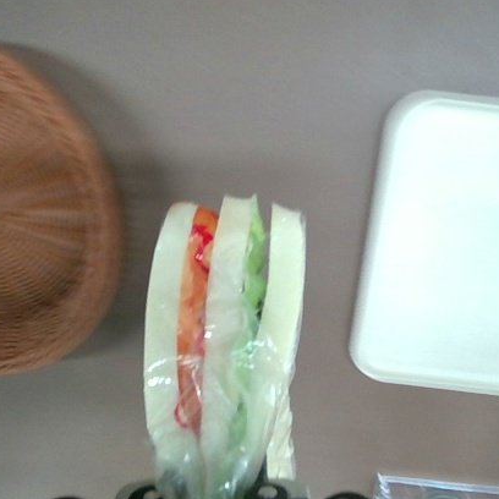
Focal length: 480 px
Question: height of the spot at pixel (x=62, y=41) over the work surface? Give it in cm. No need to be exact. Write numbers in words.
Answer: zero centimetres

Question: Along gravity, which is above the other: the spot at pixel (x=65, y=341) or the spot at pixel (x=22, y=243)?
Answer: the spot at pixel (x=65, y=341)

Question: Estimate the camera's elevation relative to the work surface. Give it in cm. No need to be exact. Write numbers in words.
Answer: forty-two centimetres

